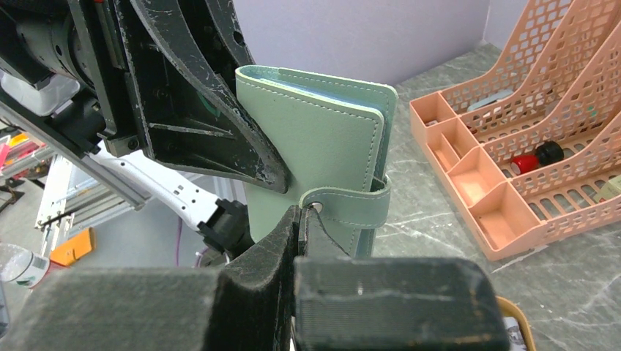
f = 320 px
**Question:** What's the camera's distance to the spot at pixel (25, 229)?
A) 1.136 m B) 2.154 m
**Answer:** B

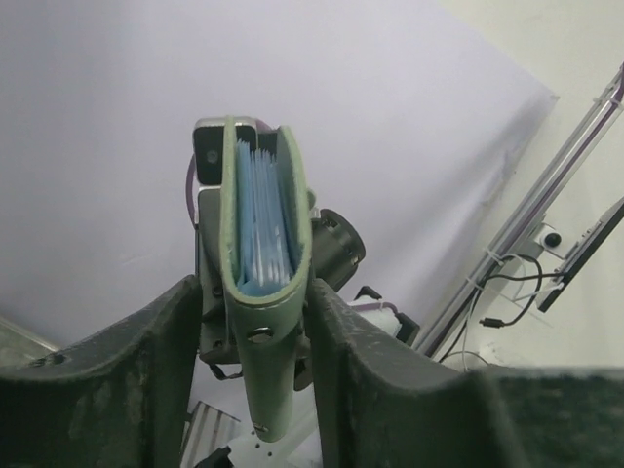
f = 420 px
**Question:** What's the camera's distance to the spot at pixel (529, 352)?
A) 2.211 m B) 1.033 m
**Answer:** B

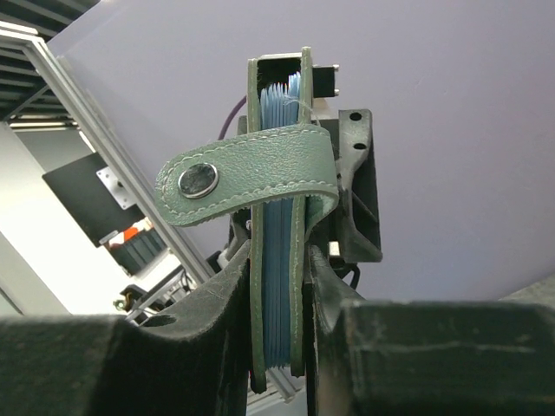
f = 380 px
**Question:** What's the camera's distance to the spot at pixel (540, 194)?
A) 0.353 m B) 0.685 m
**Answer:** B

